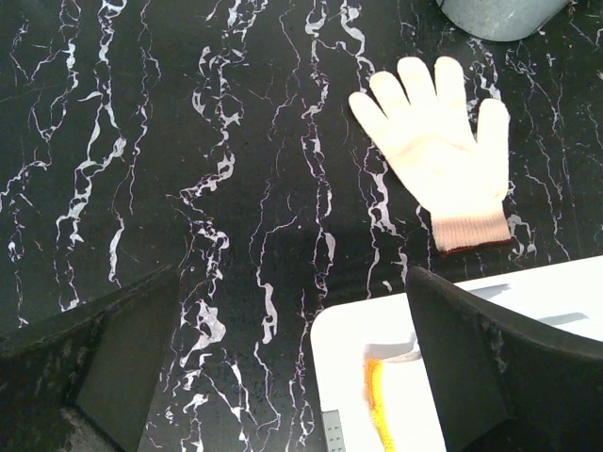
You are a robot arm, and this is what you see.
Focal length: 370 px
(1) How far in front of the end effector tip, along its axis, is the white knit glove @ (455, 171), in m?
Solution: 0.189
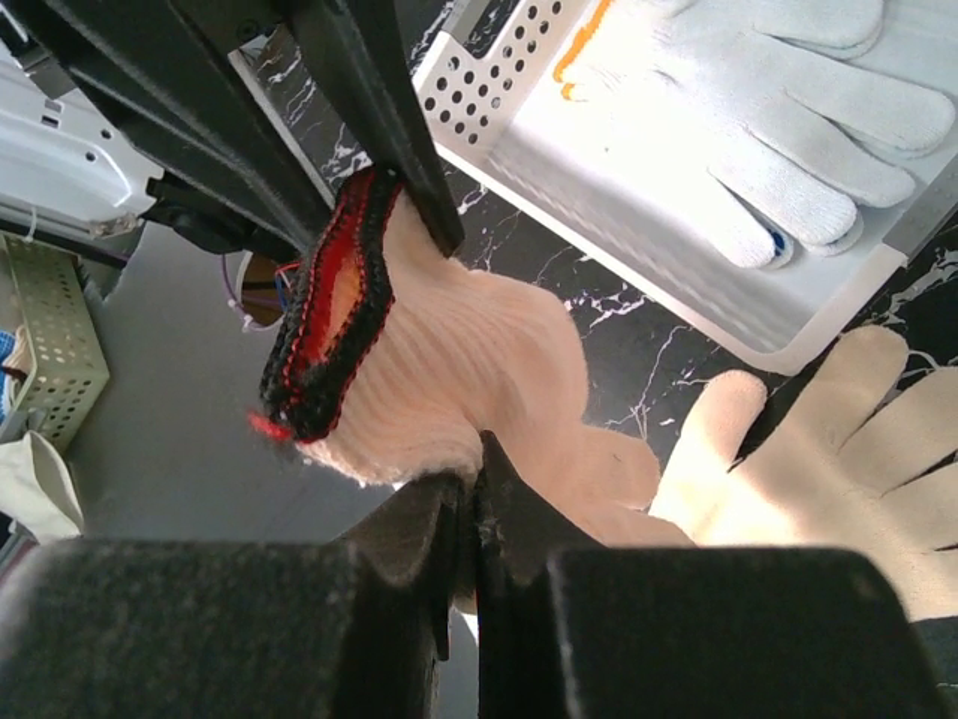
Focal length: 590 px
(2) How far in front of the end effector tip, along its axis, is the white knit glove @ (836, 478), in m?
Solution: 0.060
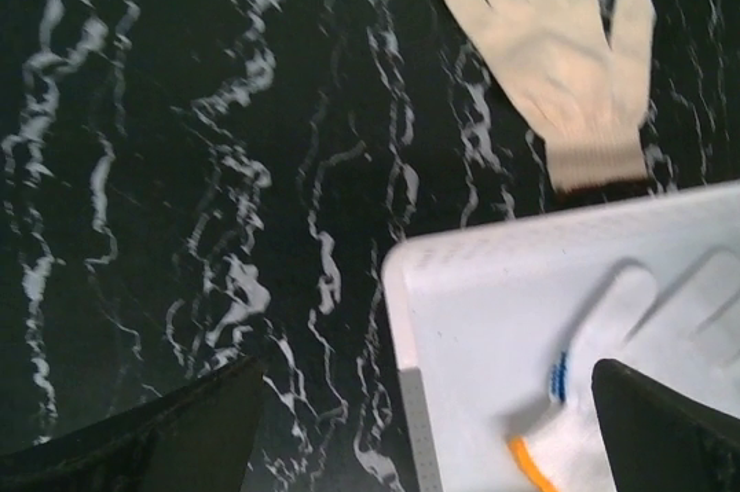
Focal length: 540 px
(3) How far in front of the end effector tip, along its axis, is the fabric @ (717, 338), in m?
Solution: 0.140
